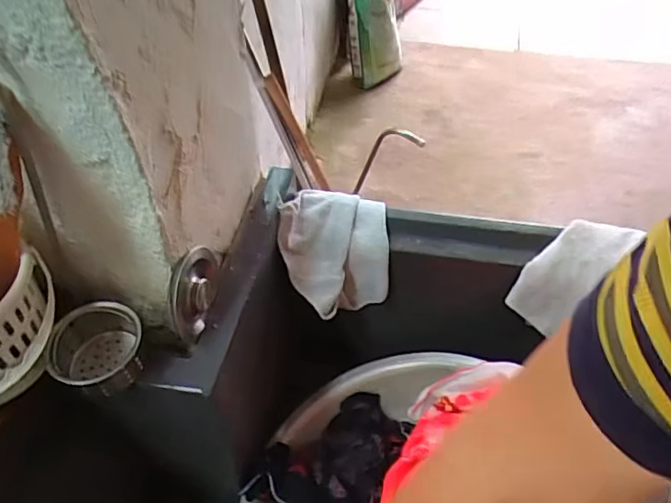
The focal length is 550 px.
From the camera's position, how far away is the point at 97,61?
32.0cm

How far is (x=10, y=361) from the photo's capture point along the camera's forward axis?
0.398 metres

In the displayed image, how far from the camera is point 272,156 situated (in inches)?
62.67

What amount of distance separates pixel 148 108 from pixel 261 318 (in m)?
0.334

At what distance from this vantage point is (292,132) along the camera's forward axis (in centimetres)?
95.6

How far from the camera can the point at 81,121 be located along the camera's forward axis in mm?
350

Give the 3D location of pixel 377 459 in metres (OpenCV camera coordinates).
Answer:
(0.047, 0.234, 0.620)

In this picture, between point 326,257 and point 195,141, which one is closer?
point 195,141

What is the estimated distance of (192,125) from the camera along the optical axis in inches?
17.45

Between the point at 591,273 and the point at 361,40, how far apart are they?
1393 millimetres

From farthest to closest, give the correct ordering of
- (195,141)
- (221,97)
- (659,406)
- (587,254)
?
(587,254) > (221,97) > (195,141) > (659,406)

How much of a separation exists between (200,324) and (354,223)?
0.746ft

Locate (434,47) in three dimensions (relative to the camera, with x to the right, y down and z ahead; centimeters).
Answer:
(34.2, -70.5, 190.1)

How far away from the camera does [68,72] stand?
32.2 centimetres

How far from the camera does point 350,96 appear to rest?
197.7 centimetres

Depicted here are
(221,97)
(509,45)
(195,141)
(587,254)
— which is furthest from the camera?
(509,45)

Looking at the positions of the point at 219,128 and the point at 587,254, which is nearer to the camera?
the point at 219,128

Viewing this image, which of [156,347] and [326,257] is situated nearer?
[156,347]

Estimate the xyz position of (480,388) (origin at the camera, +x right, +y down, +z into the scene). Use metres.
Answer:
(0.159, 0.150, 0.602)

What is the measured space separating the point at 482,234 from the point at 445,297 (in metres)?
0.089

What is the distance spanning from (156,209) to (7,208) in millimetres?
95

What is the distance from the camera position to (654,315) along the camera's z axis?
227 millimetres

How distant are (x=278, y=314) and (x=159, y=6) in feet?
1.234
